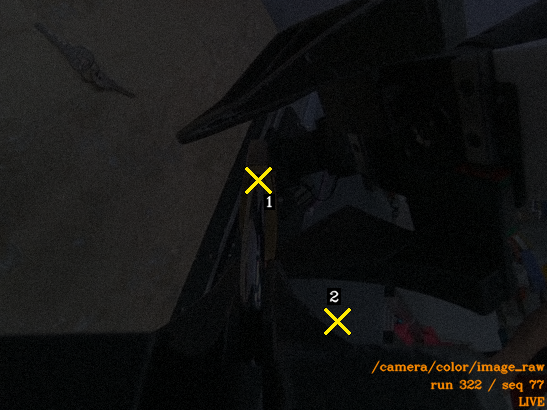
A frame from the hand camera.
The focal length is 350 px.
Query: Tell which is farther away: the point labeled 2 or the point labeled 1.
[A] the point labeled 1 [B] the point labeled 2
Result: B
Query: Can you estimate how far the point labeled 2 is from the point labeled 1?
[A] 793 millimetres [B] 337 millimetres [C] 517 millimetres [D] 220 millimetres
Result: C
